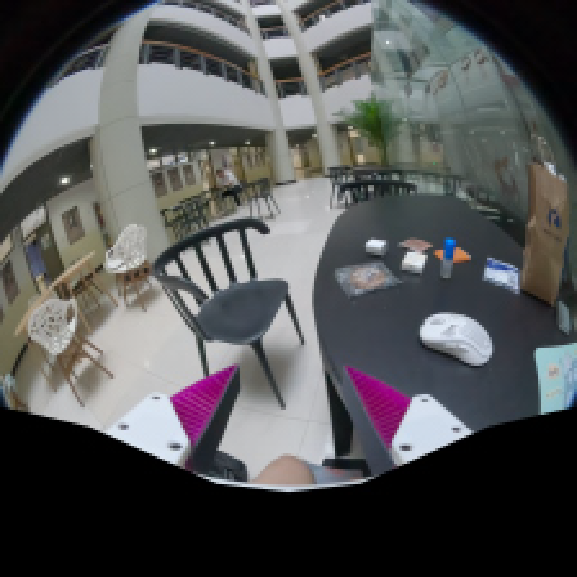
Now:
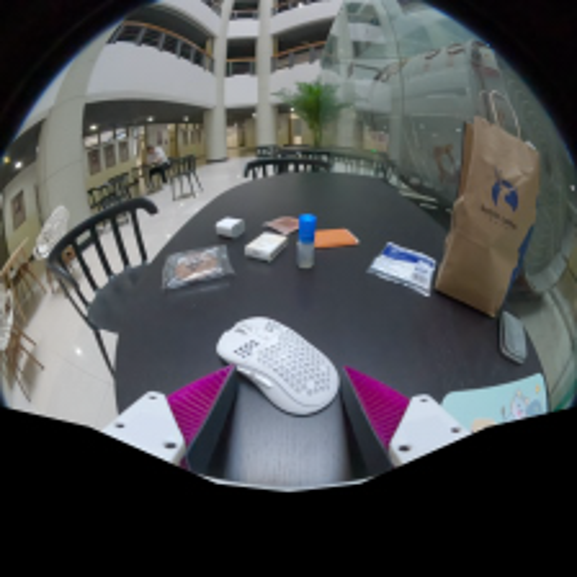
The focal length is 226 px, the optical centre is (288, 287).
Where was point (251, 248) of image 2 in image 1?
[406, 263]
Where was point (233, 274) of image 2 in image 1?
[401, 284]
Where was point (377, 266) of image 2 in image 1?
[488, 275]
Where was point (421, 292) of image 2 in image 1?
[514, 292]
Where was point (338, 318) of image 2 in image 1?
[479, 310]
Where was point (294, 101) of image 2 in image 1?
[354, 120]
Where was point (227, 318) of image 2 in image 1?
[415, 316]
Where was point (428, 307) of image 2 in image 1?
[520, 302]
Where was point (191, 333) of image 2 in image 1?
[394, 326]
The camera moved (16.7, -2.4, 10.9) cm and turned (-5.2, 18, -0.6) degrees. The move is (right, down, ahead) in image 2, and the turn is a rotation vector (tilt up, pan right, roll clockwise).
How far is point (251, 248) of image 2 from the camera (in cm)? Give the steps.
Match in image 1: (406, 263)
Lens distortion: too large to triangulate
Estimated depth ≈ 36.8 cm
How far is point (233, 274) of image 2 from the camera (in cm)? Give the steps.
Match in image 1: (401, 284)
Lens distortion: too large to triangulate
Estimated depth ≈ 33.4 cm
